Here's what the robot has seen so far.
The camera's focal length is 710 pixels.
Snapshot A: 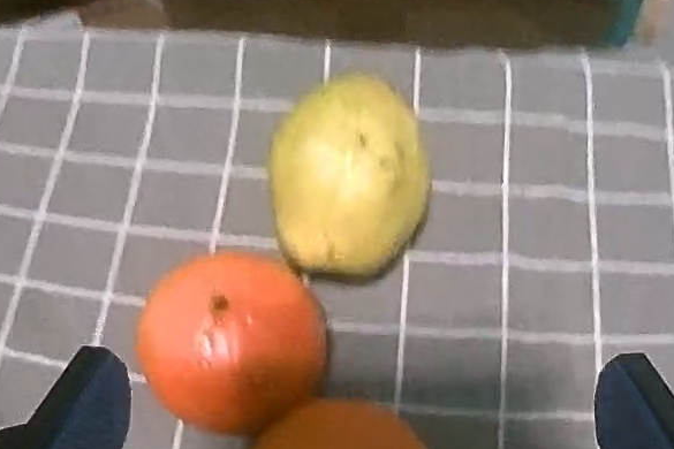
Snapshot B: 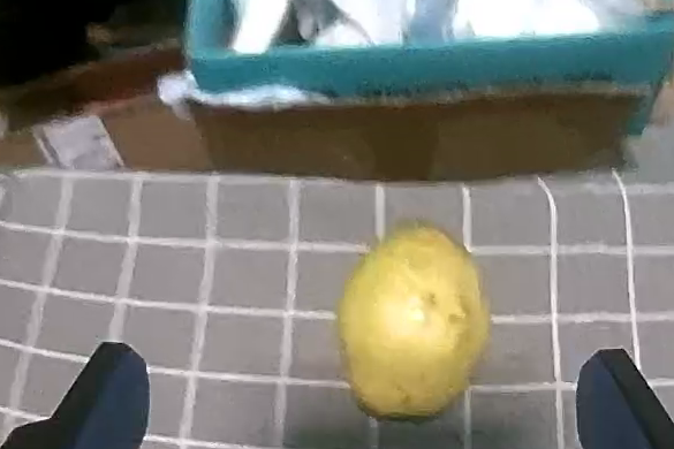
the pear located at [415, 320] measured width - 5.9 cm
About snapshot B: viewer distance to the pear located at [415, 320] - 25.9 cm
